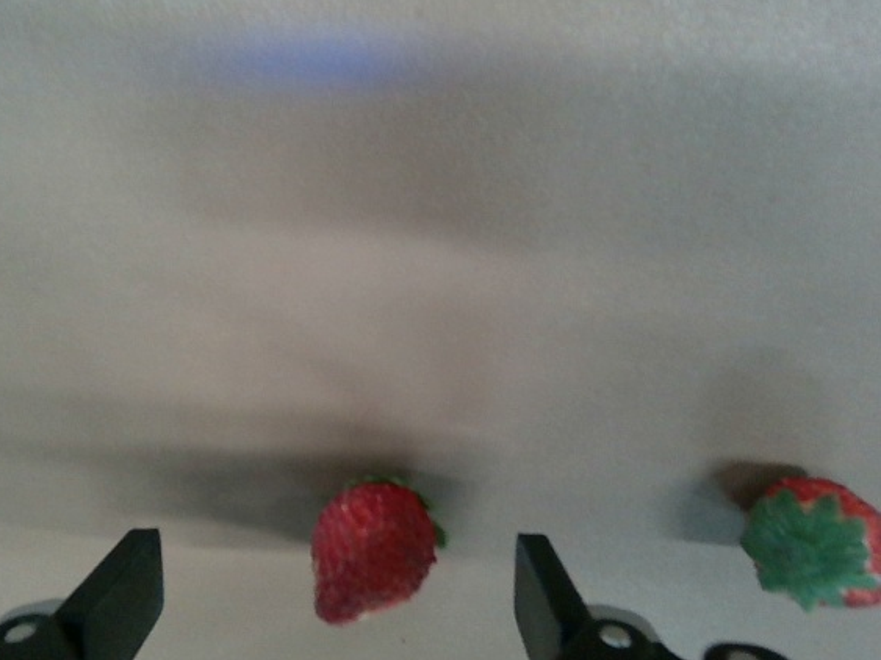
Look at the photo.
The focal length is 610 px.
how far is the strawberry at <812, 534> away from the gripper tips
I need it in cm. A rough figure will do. 12
